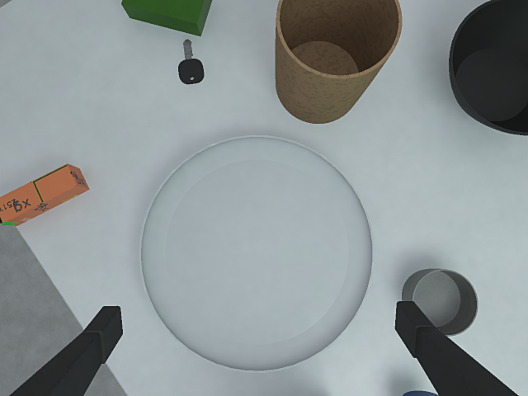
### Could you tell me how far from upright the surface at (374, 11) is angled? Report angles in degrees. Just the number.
1

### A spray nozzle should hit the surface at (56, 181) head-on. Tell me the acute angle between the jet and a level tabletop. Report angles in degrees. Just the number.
90

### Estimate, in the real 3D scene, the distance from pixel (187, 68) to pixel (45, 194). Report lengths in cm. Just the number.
17.3

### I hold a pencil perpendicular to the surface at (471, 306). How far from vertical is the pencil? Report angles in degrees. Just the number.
89

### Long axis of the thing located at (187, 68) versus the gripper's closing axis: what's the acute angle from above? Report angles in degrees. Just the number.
83

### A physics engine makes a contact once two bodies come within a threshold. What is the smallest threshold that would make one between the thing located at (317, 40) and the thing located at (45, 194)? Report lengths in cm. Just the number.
19.8

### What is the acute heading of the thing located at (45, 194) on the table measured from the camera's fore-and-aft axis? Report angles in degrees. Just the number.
63

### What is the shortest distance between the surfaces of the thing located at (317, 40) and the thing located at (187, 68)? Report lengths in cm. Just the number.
7.0

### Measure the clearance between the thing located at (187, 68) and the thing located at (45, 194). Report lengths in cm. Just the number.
12.7

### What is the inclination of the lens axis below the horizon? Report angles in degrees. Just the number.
83

